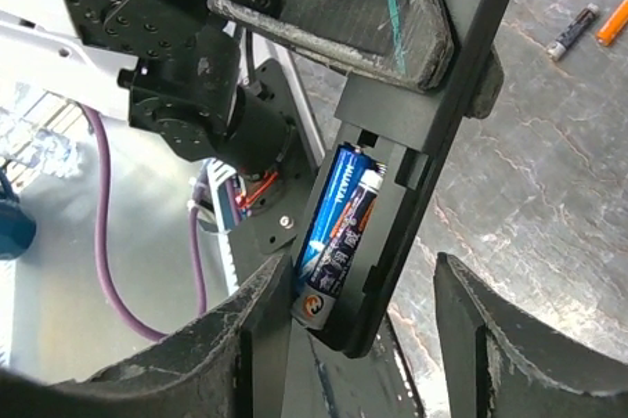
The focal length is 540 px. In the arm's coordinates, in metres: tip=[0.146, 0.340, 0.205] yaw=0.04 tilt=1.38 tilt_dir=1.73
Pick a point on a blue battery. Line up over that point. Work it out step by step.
Blue battery: at (334, 194)
Going straight down, the gripper lands at: (362, 265)
Gap right in the picture ≈ 0.002 m
Gap up in the picture ≈ 0.015 m
Picture right, in the arm's axes = (cos(yaw), sin(yaw)) = (cos(0.04), sin(0.04)) = (0.999, 0.040)
Picture up, in the arm's axes = (-sin(yaw), cos(yaw)) = (-0.040, 0.999)
Move = gap right × picture right + gap up × picture up = 0.002 × (0.999, 0.040) + 0.015 × (-0.040, 0.999) = (0.001, 0.015) m
Goal = tip + move = (0.146, 0.340) + (0.001, 0.015) = (0.147, 0.355) m
Length of the move = √(0.001² + 0.015²) = 0.015 m
Already lined up (within 0.02 m)? 0.015 < 0.02, so yes
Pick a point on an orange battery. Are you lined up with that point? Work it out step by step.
Orange battery: at (623, 13)
Going straight down, the gripper lands at: (362, 265)
Gap right in the picture ≈ 0.080 m
Gap up in the picture ≈ 0.204 m
Picture right, in the arm's axes = (cos(yaw), sin(yaw)) = (cos(0.04), sin(0.04)) = (0.999, 0.040)
Picture up, in the arm's axes = (-sin(yaw), cos(yaw)) = (-0.040, 0.999)
Move = gap right × picture right + gap up × picture up = 0.080 × (0.999, 0.040) + 0.204 × (-0.040, 0.999) = (0.072, 0.207) m
Goal = tip + move = (0.146, 0.340) + (0.072, 0.207) = (0.218, 0.547) m
Length of the move = √(0.072² + 0.207²) = 0.219 m
Lined up (within 0.02 m)? 0.219 ≥ 0.02, so no
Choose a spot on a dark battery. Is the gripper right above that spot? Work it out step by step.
Dark battery: at (570, 31)
Going straight down, the gripper lands at: (362, 265)
Gap right in the picture ≈ 0.048 m
Gap up in the picture ≈ 0.206 m
Picture right, in the arm's axes = (cos(yaw), sin(yaw)) = (cos(0.04), sin(0.04)) = (0.999, 0.040)
Picture up, in the arm's axes = (-sin(yaw), cos(yaw)) = (-0.040, 0.999)
Move = gap right × picture right + gap up × picture up = 0.048 × (0.999, 0.040) + 0.206 × (-0.040, 0.999) = (0.040, 0.208) m
Goal = tip + move = (0.146, 0.340) + (0.040, 0.208) = (0.186, 0.548) m
Length of the move = √(0.040² + 0.208²) = 0.212 m
Lined up (within 0.02 m)? 0.212 ≥ 0.02, so no
